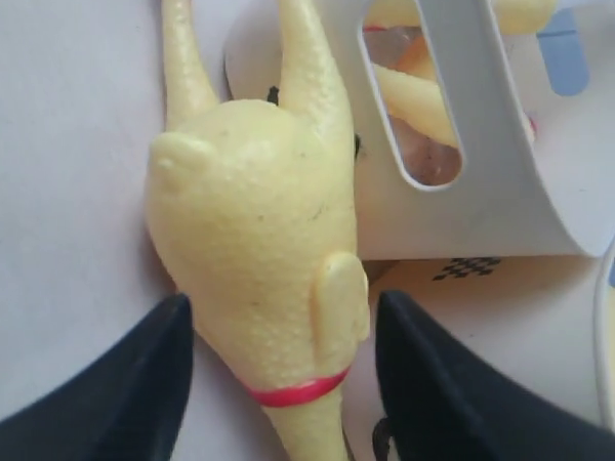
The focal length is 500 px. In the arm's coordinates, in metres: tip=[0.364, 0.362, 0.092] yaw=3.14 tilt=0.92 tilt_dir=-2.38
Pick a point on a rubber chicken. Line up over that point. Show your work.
Rubber chicken: pixel (251, 210)
Spot straight below the gripper: (82, 319)
Gap right in the picture ~ 0.023 m
Gap up in the picture ~ 0.037 m
Picture right, in the arm's axes = (cos(yaw), sin(yaw)) = (cos(3.14), sin(3.14)) = (-1.000, 0.002)
Picture up, in the arm's axes = (-sin(yaw), cos(yaw)) = (-0.002, -1.000)
Move = gap right * picture right + gap up * picture up = 0.023 * (-1.000, 0.002) + 0.037 * (-0.002, -1.000) = (-0.023, -0.037) m
New position = tip + move = (0.364, 0.362) + (-0.023, -0.037) = (0.341, 0.325) m
Length of the move = sqrt((-0.023)**2 + (-0.037)**2) = 0.044 m
Already lined up (within 0.02 m)? 0.044 >= 0.02, so no
